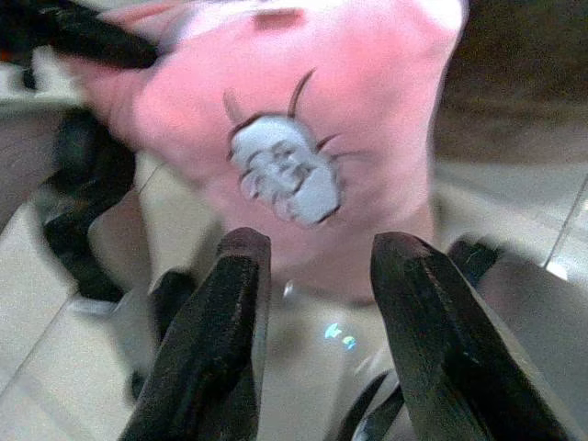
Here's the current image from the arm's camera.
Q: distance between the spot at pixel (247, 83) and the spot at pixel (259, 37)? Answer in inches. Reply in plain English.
Estimated: 1.0 inches.
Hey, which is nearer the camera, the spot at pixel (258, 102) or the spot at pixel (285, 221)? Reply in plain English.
The spot at pixel (258, 102), it seems.
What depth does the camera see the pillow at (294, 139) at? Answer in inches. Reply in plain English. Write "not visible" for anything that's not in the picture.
I'd say 8.6 inches.
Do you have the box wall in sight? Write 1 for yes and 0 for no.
0
